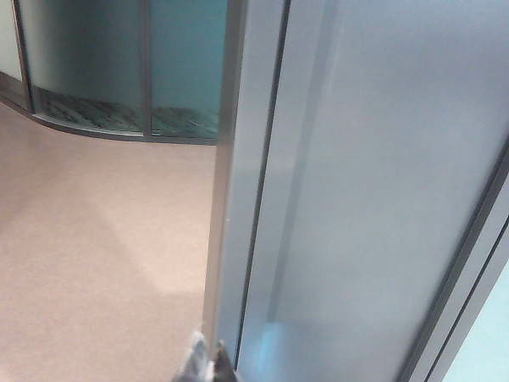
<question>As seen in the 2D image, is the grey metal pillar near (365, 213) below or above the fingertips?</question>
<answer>above</answer>
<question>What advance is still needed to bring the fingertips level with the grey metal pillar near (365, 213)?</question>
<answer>about 24.4 cm</answer>
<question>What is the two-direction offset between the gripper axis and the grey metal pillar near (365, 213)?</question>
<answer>right 11.8 cm and down 10.0 cm</answer>
